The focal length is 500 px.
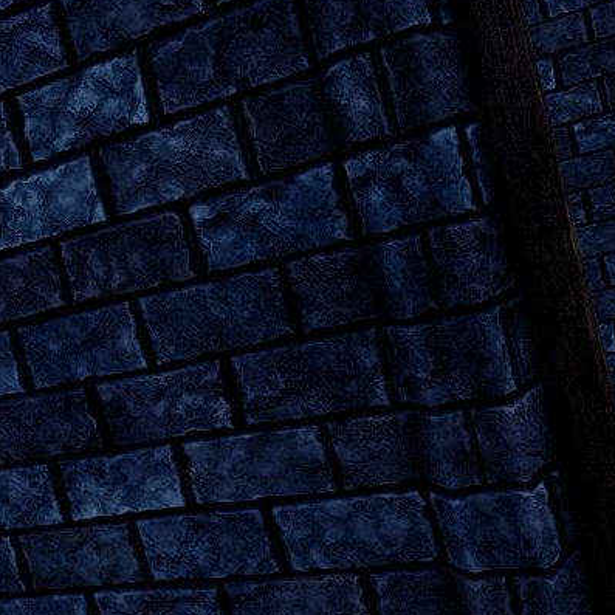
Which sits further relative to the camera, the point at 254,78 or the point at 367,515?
the point at 367,515

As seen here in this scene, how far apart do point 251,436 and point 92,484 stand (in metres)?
0.47

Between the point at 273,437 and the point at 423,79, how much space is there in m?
0.85

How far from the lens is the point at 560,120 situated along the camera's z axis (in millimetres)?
2766

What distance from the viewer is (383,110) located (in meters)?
0.98

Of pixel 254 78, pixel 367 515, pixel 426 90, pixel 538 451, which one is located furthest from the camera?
pixel 367 515

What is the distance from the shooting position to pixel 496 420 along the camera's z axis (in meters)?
1.09

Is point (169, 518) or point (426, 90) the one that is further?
point (169, 518)

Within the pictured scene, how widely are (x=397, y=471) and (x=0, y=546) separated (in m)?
1.14

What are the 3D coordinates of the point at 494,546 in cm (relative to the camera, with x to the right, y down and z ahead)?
(39, 49, 116)

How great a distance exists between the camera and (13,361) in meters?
1.28

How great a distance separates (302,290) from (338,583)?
27.9 inches

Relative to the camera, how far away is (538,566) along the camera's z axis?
1.15 meters

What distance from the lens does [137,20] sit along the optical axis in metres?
1.03

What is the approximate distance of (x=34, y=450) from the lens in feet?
4.36

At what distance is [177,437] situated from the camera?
4.12 feet

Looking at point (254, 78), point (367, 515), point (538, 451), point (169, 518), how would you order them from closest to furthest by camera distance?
1. point (254, 78)
2. point (538, 451)
3. point (367, 515)
4. point (169, 518)

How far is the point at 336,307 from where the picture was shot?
112 cm

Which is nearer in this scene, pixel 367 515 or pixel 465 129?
pixel 465 129

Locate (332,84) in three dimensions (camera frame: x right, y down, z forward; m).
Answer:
(0.05, -0.47, 1.00)

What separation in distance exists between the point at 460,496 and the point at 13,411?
113 centimetres

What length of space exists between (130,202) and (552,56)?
2.60 metres

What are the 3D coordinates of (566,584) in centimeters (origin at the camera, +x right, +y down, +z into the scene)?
(53, 57, 117)
